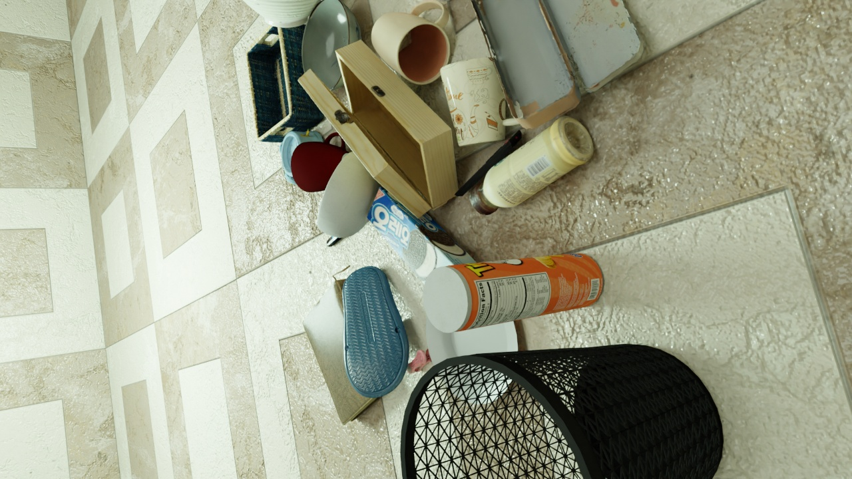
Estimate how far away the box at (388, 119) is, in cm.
85.6
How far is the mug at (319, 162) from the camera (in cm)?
103.5
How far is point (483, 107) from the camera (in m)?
0.712
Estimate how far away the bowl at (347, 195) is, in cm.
94.2
